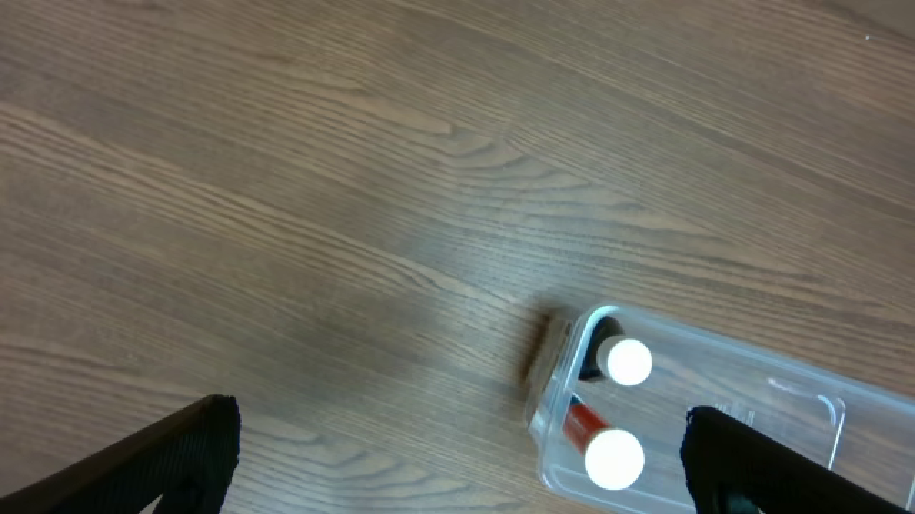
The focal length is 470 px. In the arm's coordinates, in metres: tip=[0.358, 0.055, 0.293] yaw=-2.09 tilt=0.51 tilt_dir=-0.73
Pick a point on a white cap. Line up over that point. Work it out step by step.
White cap: at (615, 454)
Spot straight below the gripper: (414, 313)
Gap right in the image ≈ 0.111 m
Gap up in the image ≈ -0.070 m
Image right, in the arm's axes = (cos(yaw), sin(yaw)) = (cos(-2.09), sin(-2.09)) = (-0.496, -0.868)
Image up, in the arm's axes = (-sin(yaw), cos(yaw)) = (0.868, -0.496)
Move = gap right × image right + gap up × image up = 0.111 × (-0.496, -0.868) + (-0.070) × (0.868, -0.496) = (-0.116, -0.062) m
Target = tip + move = (0.358, 0.055) + (-0.116, -0.062) = (0.242, -0.007) m
Distance to move = √((-0.116)² + (-0.062)²) = 0.132 m
Already lined up (within 0.02 m)? 0.132 ≥ 0.02, so no
